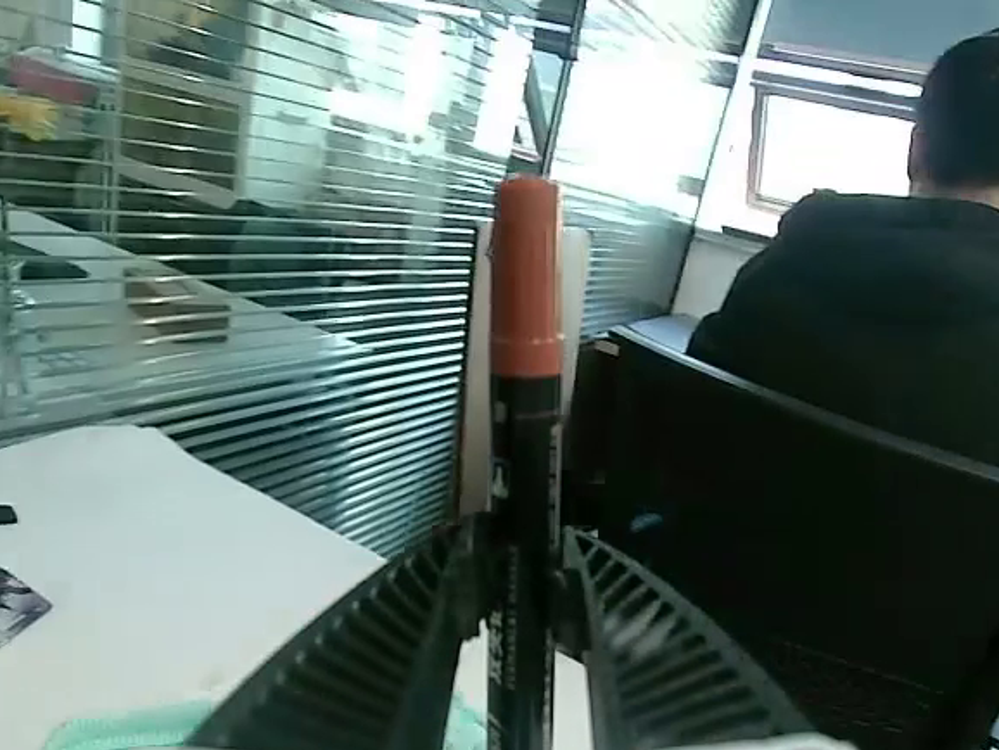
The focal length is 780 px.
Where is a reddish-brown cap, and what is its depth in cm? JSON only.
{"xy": [522, 242], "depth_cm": 11.3}
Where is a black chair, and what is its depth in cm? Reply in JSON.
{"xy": [820, 521], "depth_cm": 71.4}
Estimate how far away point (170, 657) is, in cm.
50.6
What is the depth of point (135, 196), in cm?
73.3
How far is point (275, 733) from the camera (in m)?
0.082
